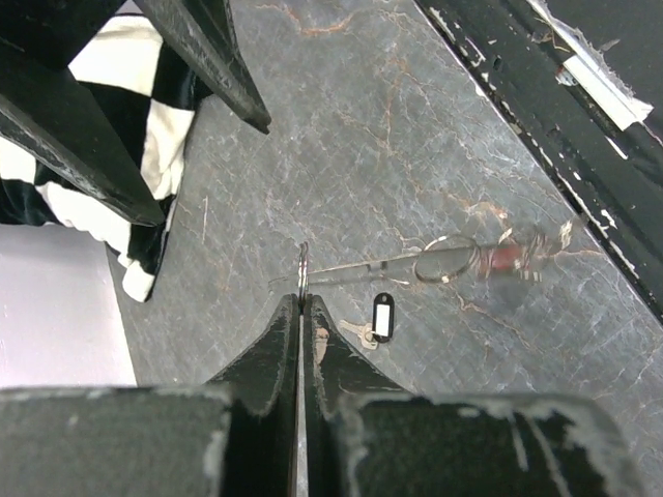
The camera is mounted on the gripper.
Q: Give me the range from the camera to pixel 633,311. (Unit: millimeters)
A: 311 millimeters
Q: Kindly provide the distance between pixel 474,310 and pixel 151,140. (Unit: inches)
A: 19.8 inches
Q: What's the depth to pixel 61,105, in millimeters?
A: 140 millimeters
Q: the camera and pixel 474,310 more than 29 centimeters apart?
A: yes
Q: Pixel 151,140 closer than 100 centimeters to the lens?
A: yes
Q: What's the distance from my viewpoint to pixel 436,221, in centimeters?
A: 40.7 centimeters
